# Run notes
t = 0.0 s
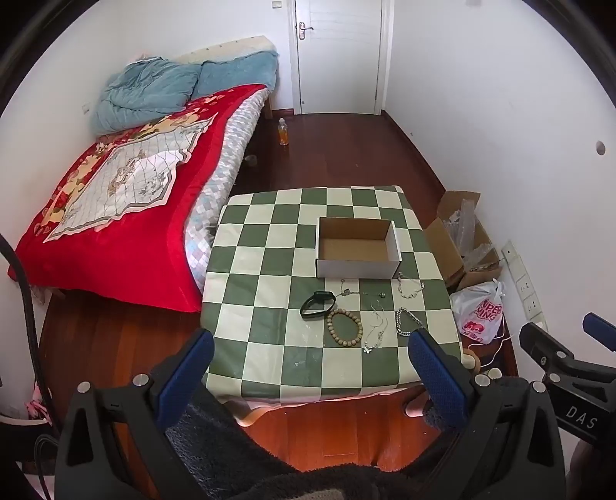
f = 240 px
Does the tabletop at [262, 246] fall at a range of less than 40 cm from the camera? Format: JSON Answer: {"value": false}
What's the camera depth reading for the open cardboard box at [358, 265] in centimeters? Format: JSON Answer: {"value_cm": 49.3}
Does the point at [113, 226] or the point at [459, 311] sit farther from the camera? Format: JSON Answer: {"value": "point at [459, 311]"}
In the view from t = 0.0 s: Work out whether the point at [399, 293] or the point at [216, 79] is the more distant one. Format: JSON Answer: {"value": "point at [216, 79]"}
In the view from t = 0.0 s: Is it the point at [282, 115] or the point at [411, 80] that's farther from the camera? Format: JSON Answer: {"value": "point at [282, 115]"}
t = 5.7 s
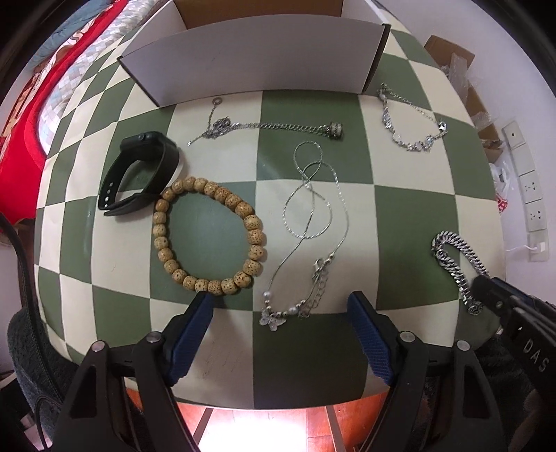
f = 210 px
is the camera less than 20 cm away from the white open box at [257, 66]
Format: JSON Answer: {"value": true}
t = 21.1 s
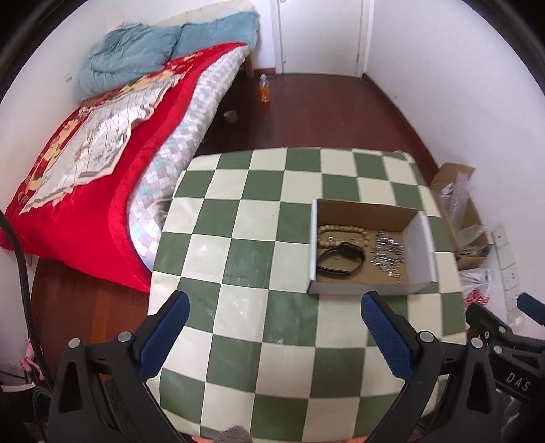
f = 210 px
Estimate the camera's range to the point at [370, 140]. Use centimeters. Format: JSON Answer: {"value_cm": 114.0}
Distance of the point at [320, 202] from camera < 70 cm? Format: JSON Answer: {"value": true}
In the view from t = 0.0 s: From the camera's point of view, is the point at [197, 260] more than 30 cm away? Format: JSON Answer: {"value": true}
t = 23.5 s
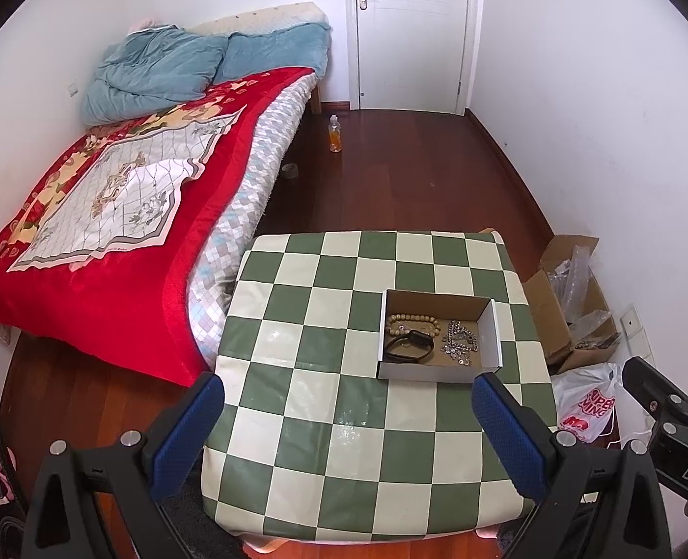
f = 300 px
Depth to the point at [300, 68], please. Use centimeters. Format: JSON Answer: {"value_cm": 151.5}
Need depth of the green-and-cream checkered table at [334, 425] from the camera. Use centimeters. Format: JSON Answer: {"value_cm": 41.1}
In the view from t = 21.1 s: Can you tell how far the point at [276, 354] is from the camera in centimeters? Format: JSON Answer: {"value_cm": 26.2}
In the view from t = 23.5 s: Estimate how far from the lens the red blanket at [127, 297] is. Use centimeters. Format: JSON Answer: {"value_cm": 51.5}
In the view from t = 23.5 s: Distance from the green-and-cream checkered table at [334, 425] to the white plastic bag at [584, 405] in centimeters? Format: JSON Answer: {"value_cm": 76.1}
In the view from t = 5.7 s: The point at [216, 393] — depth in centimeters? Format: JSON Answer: {"value_cm": 11.9}
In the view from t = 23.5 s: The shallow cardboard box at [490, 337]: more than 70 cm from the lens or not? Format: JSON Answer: {"value": false}
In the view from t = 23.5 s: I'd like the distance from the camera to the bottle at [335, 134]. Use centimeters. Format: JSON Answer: {"value_cm": 165.4}
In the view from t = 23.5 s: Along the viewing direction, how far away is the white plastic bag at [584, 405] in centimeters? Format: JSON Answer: {"value_cm": 61.2}
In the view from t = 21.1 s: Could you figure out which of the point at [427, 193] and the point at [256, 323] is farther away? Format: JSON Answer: {"value": "point at [427, 193]"}
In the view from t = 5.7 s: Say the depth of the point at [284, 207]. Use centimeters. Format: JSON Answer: {"value_cm": 13.1}
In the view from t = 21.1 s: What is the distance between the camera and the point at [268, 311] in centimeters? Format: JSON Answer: {"value_cm": 29.3}
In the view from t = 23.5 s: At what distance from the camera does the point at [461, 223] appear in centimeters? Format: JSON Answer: {"value_cm": 131.5}
